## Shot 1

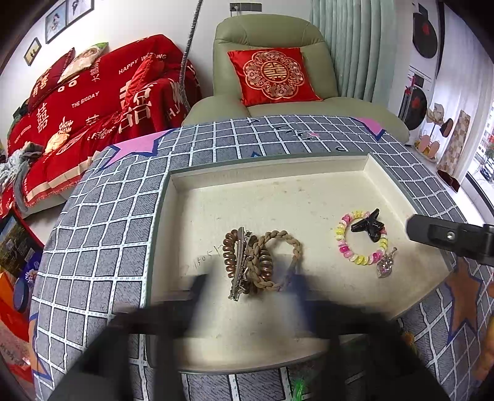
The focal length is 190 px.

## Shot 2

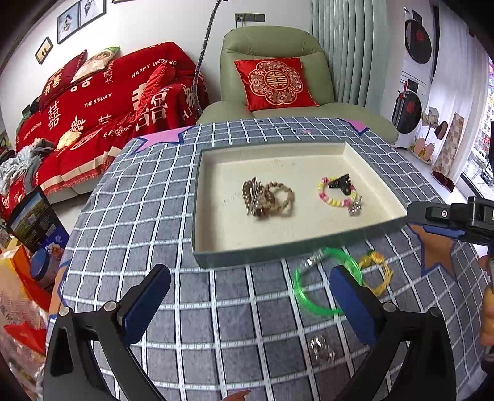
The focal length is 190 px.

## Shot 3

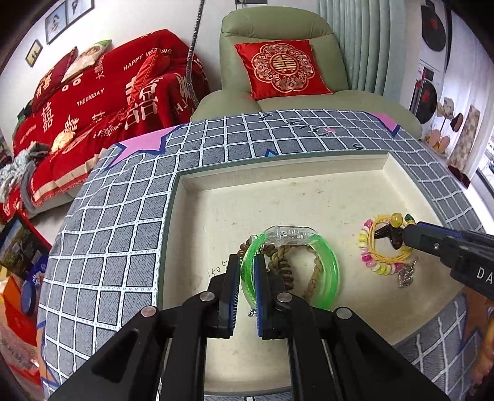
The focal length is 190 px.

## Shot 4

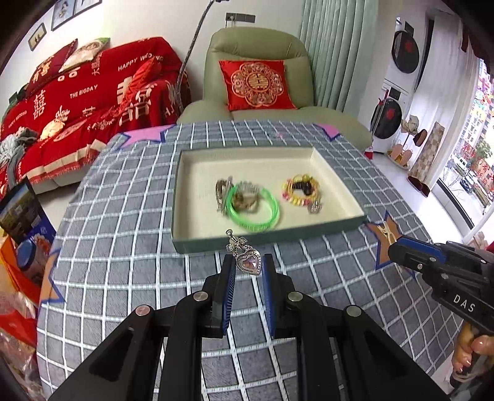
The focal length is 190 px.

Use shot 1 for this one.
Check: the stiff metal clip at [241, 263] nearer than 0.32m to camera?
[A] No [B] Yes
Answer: [B]
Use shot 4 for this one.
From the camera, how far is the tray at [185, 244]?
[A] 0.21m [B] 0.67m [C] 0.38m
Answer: [A]
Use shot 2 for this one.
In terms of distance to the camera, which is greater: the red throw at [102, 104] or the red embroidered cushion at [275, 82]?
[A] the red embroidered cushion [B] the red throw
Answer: [B]
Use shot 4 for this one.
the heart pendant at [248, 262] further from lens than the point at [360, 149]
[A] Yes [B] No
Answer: [B]
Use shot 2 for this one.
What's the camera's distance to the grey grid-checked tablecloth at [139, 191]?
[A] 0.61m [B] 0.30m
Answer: [B]
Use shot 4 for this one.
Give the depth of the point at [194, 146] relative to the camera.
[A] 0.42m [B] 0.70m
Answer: [A]
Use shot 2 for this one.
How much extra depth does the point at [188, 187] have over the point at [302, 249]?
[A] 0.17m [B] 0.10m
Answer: [B]
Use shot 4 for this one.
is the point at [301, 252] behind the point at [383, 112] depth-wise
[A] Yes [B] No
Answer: [B]
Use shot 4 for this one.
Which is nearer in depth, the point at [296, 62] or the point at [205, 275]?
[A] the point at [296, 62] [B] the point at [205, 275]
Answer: [B]
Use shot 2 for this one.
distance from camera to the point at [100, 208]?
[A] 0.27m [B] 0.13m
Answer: [A]
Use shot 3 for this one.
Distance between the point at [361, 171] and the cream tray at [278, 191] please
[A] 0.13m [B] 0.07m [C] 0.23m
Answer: [A]
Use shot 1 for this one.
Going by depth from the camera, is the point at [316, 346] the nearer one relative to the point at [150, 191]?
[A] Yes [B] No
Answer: [A]
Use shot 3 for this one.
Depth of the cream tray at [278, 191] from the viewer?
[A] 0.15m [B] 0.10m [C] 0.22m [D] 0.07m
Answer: [C]
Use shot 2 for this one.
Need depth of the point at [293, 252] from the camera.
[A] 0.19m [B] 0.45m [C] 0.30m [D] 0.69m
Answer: [A]
